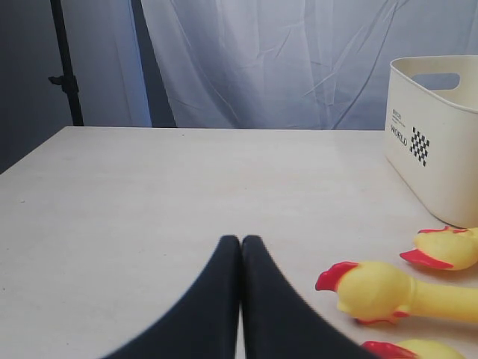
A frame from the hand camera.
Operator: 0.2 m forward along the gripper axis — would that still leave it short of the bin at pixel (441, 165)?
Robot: Yes.
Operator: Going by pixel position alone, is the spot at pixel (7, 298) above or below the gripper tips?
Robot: Below.
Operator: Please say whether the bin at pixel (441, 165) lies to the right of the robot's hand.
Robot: Yes.
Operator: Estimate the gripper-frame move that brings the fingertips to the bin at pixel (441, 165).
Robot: Right: 0.222 m / down: 0.075 m / forward: 0.282 m.
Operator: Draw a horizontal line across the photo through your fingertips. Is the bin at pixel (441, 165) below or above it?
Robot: Above.
